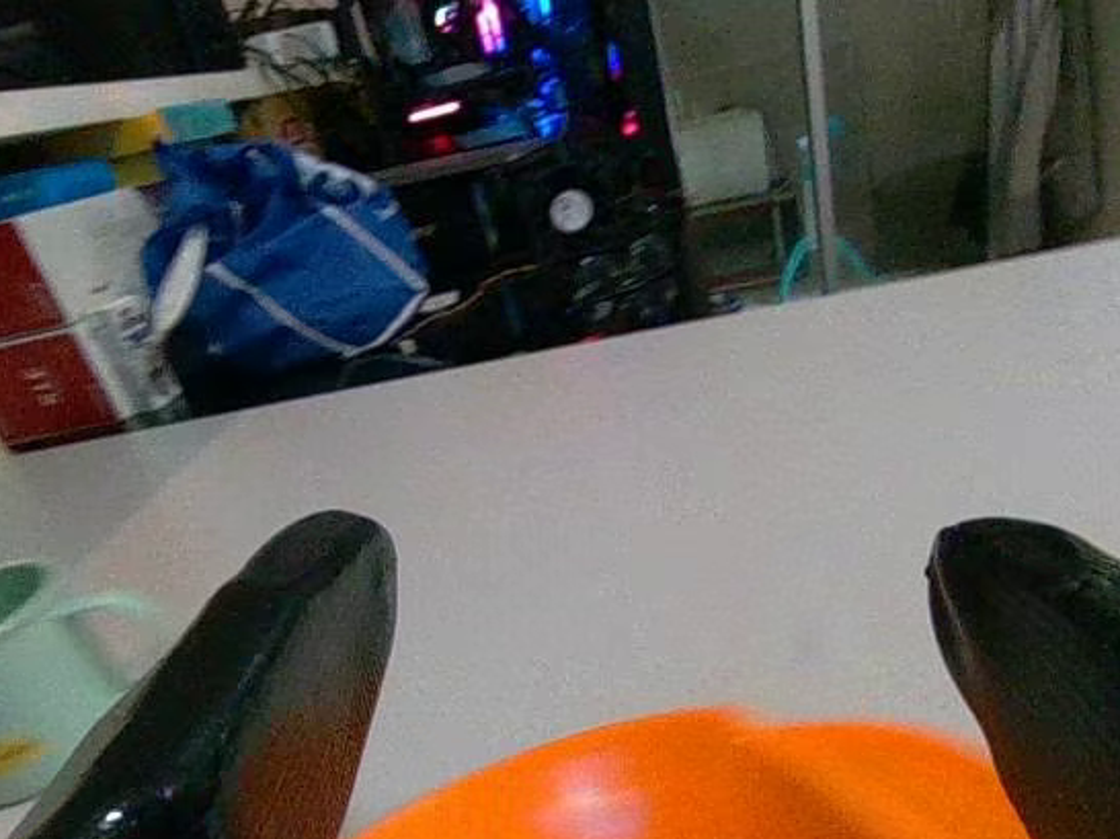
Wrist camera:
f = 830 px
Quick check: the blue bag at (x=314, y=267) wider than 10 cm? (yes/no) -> yes
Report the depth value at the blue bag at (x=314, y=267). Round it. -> The camera is separated from the blue bag at (x=314, y=267) by 80 cm.
